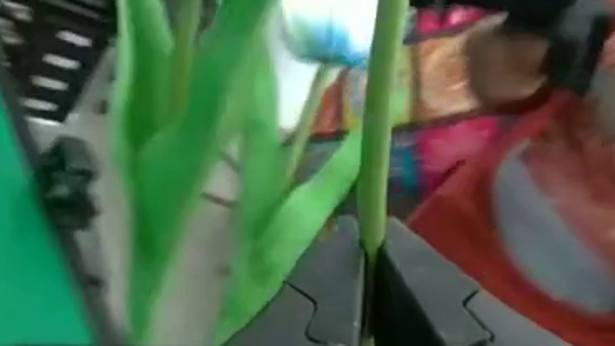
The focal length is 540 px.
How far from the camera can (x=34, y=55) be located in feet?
2.815

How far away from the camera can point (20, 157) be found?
508 mm

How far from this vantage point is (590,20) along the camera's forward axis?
521mm

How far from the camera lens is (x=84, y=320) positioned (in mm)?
403

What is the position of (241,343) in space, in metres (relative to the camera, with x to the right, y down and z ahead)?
(-0.007, 0.019, 0.060)

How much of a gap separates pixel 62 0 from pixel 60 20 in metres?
0.042

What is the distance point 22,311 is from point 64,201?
11.4 centimetres

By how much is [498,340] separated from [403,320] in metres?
0.014

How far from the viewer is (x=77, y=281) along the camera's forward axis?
0.428m

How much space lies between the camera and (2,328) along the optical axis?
14.06 inches

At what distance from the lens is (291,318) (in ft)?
0.217

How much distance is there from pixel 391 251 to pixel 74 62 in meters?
0.928

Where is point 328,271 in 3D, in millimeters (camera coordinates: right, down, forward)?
(3, 14, 81)

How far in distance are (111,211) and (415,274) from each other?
0.432 m

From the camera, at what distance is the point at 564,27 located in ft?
1.718

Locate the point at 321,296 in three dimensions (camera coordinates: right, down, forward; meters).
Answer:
(0.002, 0.016, 0.072)

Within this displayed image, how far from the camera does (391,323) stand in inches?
3.10
